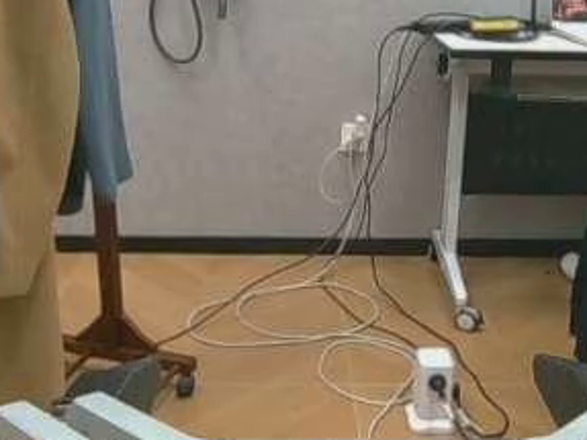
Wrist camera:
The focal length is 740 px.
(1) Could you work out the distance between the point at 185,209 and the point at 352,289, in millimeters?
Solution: Roughly 572 mm in a straight line.
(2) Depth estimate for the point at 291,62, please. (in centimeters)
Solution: The camera is 211.9 cm from the point at 291,62.
